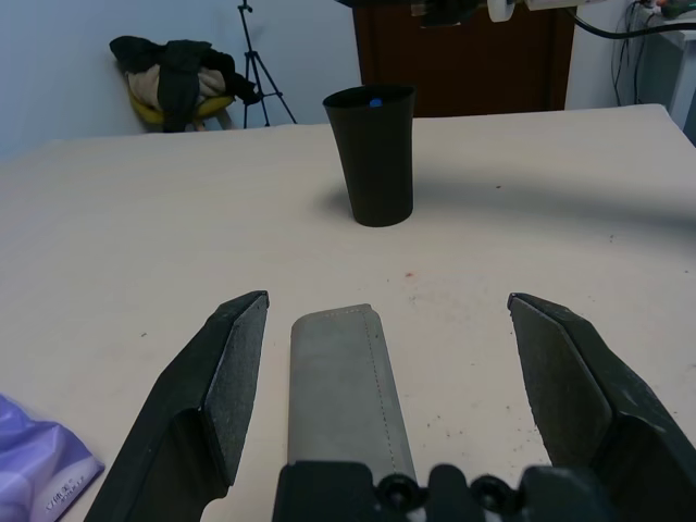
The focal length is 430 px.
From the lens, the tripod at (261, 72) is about 218.0 cm away.
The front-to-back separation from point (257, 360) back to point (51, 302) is 28.1 cm.
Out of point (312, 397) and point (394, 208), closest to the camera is point (312, 397).
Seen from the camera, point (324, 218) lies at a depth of 44.4 cm.
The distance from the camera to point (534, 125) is 56.2 cm.
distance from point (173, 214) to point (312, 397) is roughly 37.5 cm
